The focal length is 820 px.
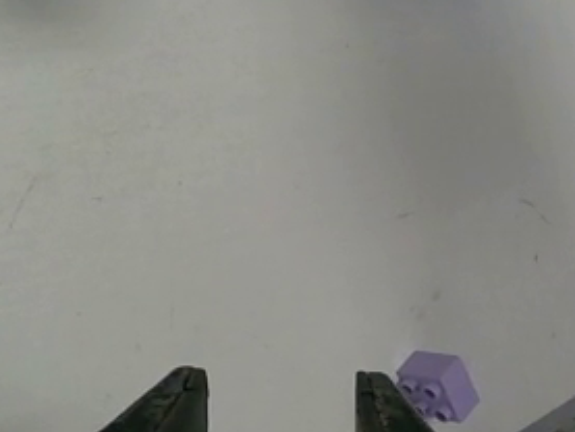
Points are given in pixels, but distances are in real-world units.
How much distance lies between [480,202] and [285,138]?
15.2cm

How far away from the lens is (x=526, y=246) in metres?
0.513

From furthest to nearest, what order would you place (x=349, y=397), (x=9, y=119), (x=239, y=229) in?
(x=349, y=397), (x=239, y=229), (x=9, y=119)

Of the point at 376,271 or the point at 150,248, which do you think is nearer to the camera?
the point at 150,248

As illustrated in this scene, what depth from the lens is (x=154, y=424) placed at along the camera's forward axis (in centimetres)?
11.1

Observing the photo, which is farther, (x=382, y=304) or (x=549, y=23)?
(x=549, y=23)

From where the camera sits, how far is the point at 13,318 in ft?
0.997

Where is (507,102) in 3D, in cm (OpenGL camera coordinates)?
(13.5, 6.8, -50.5)

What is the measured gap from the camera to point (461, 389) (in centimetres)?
42.2

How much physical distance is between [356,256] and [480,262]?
0.104m

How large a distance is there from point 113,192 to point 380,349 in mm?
172

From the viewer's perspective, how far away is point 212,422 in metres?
0.358

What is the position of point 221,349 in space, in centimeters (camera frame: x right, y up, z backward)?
(-3.0, -6.0, -36.3)

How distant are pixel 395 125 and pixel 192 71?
0.128m

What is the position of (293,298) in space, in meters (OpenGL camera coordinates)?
(0.003, -0.040, -0.391)

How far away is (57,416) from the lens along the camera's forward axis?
31.2 centimetres

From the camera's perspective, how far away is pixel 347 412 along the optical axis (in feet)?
1.349

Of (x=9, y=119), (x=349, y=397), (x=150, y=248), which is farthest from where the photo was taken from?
(x=349, y=397)

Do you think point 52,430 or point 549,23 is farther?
point 549,23

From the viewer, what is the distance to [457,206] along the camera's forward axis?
0.471 metres

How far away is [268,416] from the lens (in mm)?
378

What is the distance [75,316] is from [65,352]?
0.047 feet

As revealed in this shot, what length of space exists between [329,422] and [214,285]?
0.098 meters
